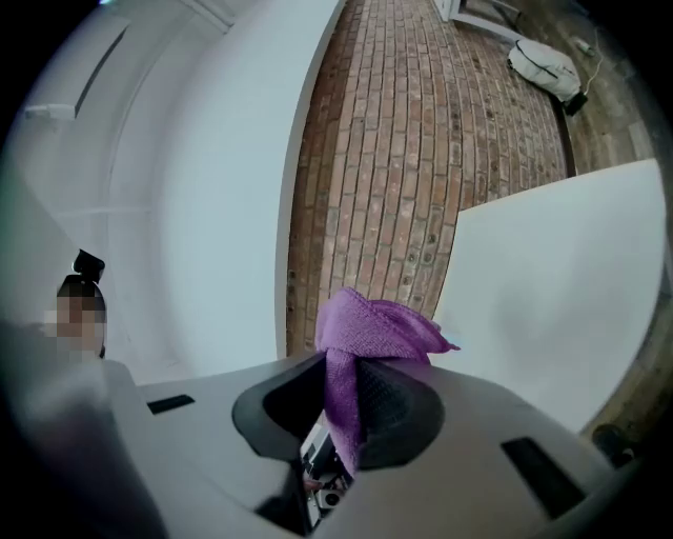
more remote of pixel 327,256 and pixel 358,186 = pixel 327,256
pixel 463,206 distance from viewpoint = 50.6 cm
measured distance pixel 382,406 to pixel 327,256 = 65.5 cm
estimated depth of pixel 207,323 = 86.9 cm
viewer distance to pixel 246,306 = 71.0 cm
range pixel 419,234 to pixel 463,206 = 21.5 cm
